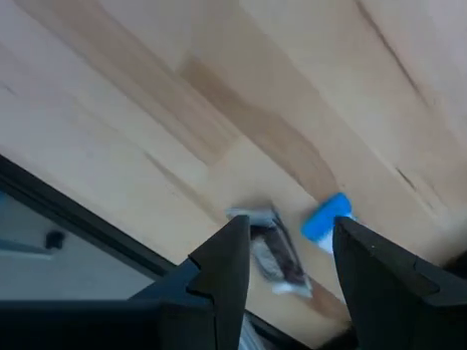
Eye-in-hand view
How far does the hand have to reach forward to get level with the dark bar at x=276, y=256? Around 79mm
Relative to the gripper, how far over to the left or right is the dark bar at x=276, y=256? Left: 6mm
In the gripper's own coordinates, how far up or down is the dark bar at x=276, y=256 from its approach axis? Down: 62mm
